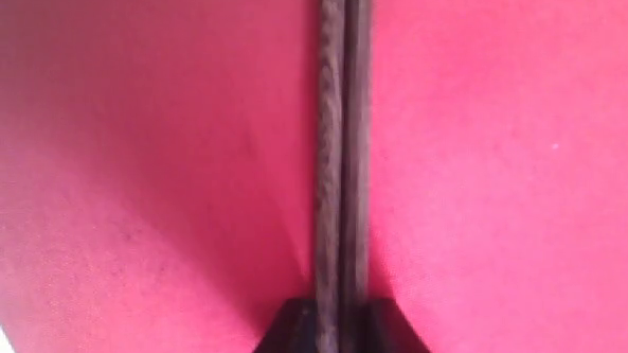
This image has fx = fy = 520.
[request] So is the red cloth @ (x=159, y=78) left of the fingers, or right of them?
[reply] left
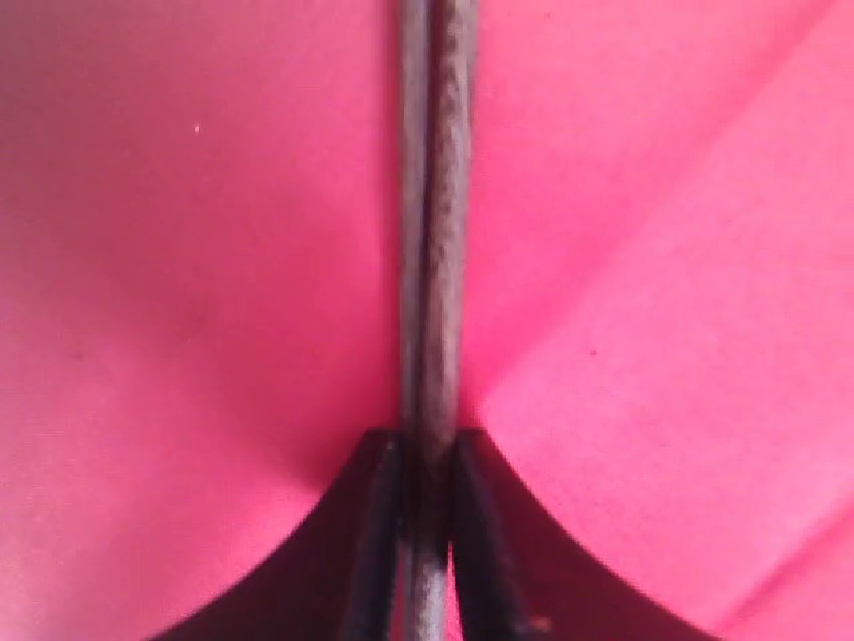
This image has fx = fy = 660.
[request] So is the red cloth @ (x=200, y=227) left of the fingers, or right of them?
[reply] left
